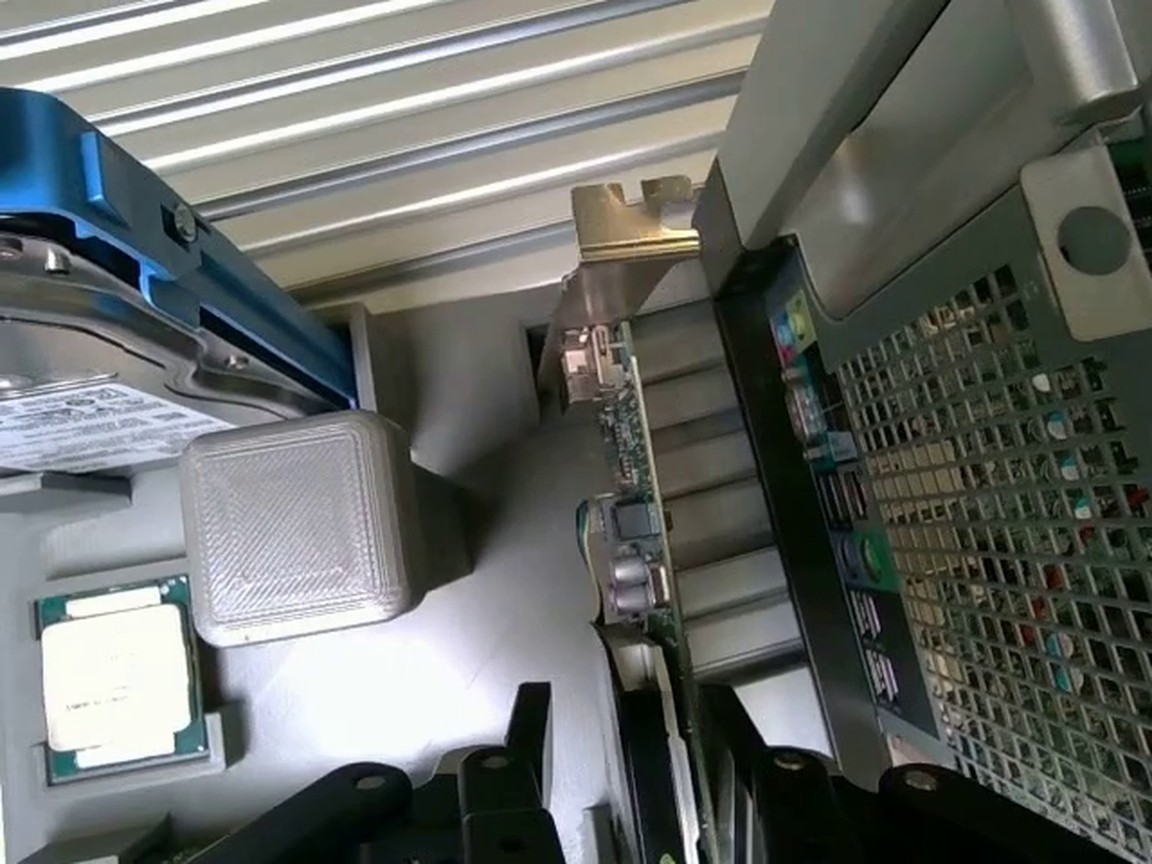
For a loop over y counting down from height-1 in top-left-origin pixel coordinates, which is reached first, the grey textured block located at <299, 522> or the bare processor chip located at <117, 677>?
The bare processor chip.
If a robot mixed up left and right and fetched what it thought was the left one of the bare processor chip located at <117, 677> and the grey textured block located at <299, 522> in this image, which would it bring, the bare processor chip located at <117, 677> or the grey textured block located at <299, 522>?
The grey textured block.
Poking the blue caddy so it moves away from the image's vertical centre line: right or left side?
Right.
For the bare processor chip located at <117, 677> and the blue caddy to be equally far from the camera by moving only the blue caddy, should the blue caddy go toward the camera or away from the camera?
Away from the camera.
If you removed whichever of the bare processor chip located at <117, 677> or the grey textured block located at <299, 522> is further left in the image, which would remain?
The grey textured block.
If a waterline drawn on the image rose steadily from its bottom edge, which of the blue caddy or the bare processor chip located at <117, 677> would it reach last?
The blue caddy.
